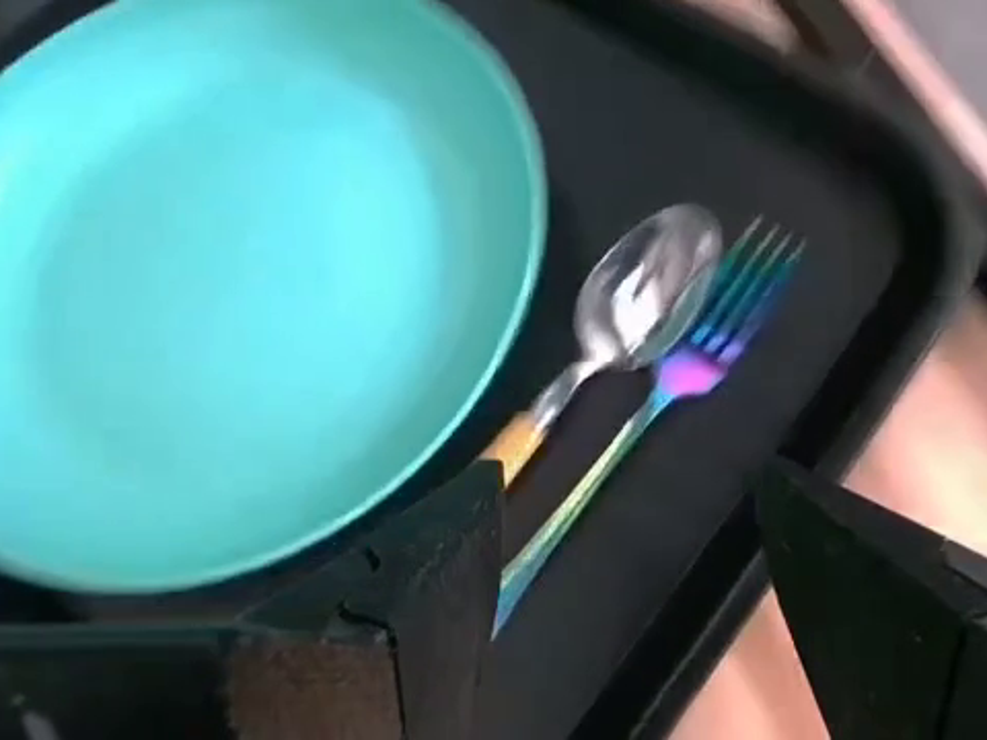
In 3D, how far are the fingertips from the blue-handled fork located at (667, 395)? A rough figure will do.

137 mm

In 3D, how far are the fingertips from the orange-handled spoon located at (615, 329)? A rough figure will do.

144 mm

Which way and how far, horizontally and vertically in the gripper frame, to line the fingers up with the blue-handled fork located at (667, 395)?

24 mm to the right, then 38 mm down

